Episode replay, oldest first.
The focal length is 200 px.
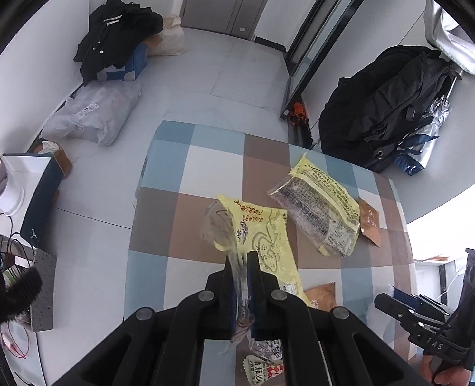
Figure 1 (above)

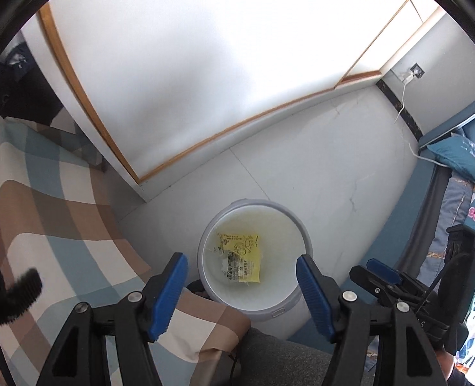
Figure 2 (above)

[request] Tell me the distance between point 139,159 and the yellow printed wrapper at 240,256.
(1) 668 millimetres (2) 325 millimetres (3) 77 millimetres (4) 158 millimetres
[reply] (2) 325 millimetres
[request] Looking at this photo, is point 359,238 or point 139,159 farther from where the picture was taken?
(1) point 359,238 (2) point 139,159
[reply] (1) point 359,238
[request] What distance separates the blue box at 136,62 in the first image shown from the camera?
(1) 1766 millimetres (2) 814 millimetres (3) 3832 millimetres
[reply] (2) 814 millimetres
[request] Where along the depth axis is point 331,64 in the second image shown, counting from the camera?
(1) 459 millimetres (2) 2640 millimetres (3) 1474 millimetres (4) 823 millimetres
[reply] (1) 459 millimetres
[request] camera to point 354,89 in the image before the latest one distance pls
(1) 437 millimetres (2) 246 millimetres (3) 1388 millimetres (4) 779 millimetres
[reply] (1) 437 millimetres
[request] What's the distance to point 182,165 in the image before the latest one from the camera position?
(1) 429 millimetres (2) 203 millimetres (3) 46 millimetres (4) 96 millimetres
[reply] (2) 203 millimetres
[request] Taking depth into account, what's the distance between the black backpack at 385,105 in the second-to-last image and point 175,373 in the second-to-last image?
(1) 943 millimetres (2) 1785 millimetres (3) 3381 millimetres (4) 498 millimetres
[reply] (4) 498 millimetres
